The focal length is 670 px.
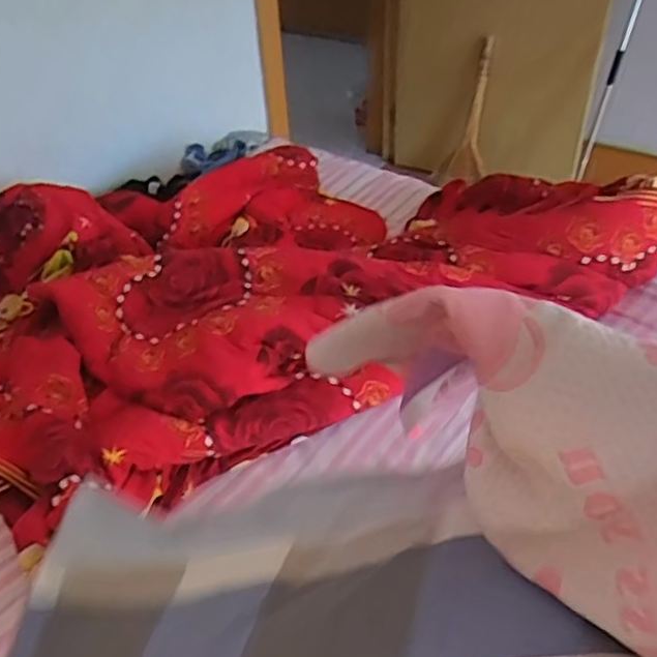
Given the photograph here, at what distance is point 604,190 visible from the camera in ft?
4.703

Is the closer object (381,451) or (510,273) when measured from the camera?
(381,451)

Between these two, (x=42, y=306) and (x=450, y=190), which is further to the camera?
(x=450, y=190)

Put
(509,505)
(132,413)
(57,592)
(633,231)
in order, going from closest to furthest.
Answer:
(509,505)
(57,592)
(132,413)
(633,231)

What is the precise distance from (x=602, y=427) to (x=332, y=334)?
277 millimetres

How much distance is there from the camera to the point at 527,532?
501 mm

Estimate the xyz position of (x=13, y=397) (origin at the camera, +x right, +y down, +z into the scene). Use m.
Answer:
(-0.557, 0.122, 1.152)

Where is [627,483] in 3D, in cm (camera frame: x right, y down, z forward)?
(19.6, 10.2, 44.8)

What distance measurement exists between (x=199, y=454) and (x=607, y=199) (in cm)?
93.8

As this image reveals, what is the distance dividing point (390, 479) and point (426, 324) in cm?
21.1

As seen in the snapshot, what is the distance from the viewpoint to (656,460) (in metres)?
0.448

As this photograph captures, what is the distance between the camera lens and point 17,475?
40.37 inches

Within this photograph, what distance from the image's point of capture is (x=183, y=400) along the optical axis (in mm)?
1089

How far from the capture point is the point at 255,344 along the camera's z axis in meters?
1.165

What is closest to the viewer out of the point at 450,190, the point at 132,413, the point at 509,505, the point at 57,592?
the point at 509,505

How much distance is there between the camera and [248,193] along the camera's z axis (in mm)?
1592

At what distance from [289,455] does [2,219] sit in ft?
2.627

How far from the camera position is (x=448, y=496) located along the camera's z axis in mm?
663

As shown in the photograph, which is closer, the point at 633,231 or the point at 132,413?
the point at 132,413

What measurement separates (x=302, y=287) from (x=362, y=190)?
0.655 m

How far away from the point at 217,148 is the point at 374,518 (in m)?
1.493

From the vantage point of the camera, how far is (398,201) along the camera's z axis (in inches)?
69.64

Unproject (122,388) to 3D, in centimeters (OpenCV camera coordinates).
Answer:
(-35.4, 10.3, 113.2)
